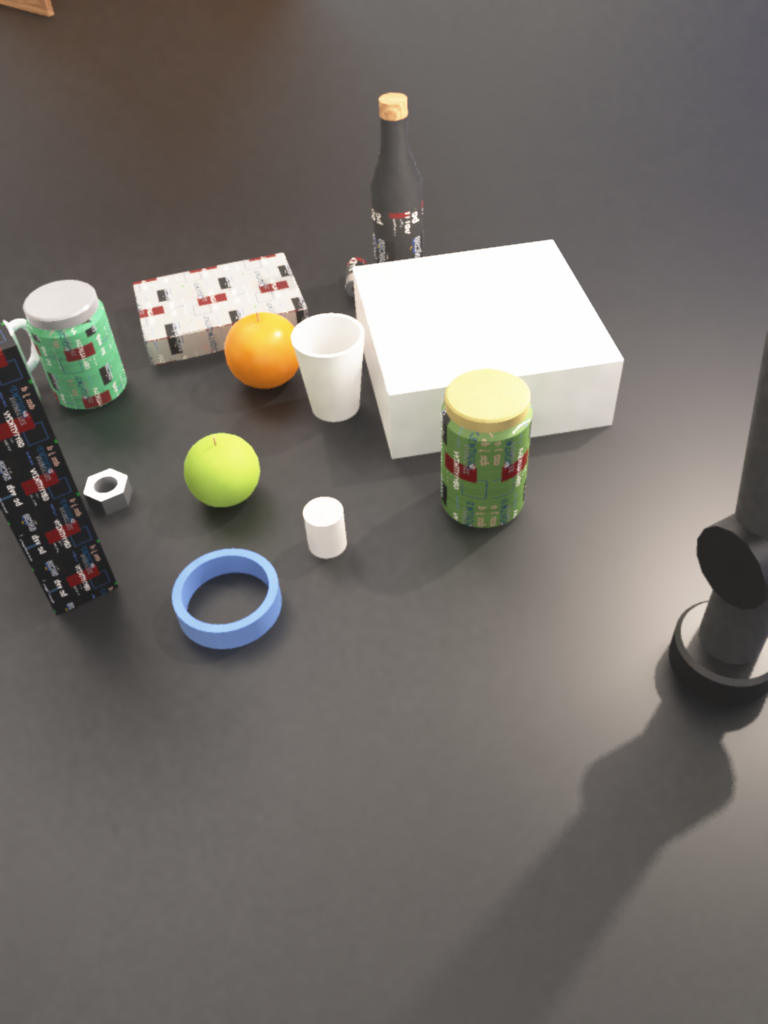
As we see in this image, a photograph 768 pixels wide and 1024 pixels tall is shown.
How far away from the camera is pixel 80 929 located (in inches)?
23.99

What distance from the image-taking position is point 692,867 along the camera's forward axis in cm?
61.9

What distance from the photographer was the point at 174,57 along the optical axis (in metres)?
1.689

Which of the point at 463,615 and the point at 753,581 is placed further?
the point at 463,615

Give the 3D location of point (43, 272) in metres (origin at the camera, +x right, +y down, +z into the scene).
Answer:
(-0.451, -0.317, 1.188)

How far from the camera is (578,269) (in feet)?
3.718

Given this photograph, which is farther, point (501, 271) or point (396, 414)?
point (501, 271)

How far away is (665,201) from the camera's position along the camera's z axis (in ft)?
4.064

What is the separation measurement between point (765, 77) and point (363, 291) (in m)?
0.980

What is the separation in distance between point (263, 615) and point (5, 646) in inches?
8.96

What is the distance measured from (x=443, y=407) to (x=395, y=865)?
37.6cm

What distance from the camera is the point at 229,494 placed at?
2.754 ft

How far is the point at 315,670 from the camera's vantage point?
74.3 cm

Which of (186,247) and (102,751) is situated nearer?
(102,751)

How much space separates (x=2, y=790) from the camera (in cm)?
68.2

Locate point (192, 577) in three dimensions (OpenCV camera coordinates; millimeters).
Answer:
(-170, 58, 794)

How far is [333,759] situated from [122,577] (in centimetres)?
27.4
